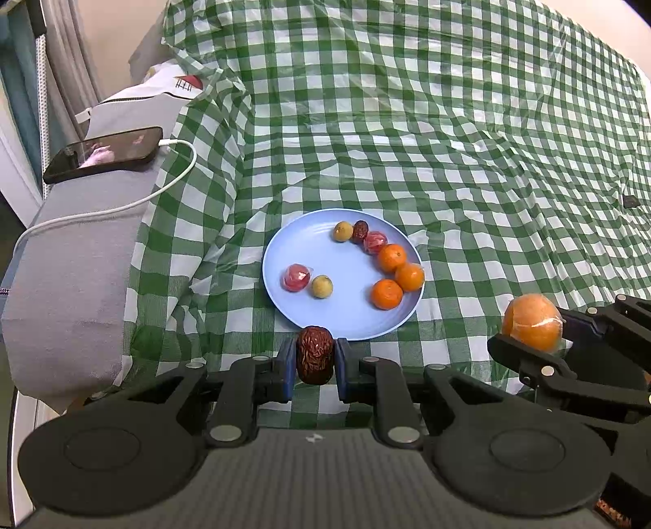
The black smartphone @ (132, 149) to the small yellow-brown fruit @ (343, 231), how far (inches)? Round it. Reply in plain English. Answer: Around 11 inches.
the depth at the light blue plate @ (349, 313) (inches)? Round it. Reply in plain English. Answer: It's 14 inches away.
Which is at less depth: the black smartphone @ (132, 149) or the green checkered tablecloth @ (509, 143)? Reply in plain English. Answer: Looks like the black smartphone.
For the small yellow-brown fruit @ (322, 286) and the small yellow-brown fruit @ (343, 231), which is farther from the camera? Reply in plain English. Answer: The small yellow-brown fruit @ (343, 231), I'd say.
